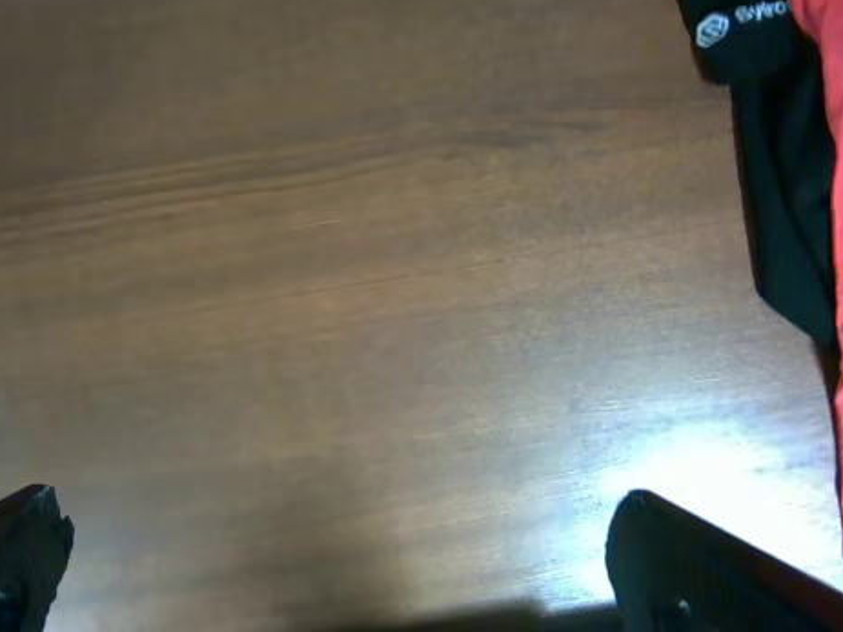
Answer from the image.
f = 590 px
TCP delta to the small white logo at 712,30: right: 23.8 centimetres, then up: 7.4 centimetres, then forward: 34.0 centimetres
